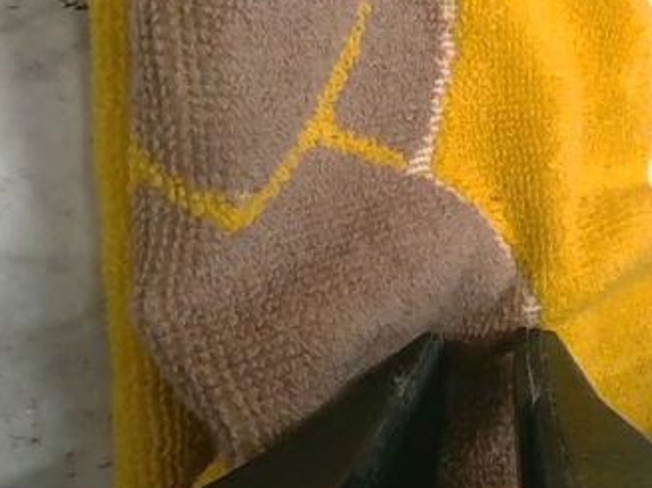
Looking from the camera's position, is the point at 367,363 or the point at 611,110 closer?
the point at 367,363

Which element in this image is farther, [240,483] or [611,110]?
[611,110]

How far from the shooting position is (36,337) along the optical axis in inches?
4.50

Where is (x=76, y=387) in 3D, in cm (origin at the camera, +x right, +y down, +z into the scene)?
(-3.0, 1.8, 11.8)

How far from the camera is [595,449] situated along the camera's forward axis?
0.087 metres

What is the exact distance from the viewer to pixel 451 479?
0.141 metres

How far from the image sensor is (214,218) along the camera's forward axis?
114 millimetres

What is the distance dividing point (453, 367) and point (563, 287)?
0.087 ft

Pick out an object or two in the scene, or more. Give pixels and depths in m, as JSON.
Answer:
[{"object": "yellow towel", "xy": [541, 30], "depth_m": 0.145}]

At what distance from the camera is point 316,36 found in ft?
0.400

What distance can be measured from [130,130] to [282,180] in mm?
20

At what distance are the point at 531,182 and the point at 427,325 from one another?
32 millimetres

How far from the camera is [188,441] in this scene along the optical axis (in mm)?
117

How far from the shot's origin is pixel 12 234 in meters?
0.112

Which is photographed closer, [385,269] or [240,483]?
[240,483]

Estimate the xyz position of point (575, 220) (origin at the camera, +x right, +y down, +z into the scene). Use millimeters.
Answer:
(45, -4, 153)

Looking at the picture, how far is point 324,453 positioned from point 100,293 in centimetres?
4.2

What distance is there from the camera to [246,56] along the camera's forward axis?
0.115 m
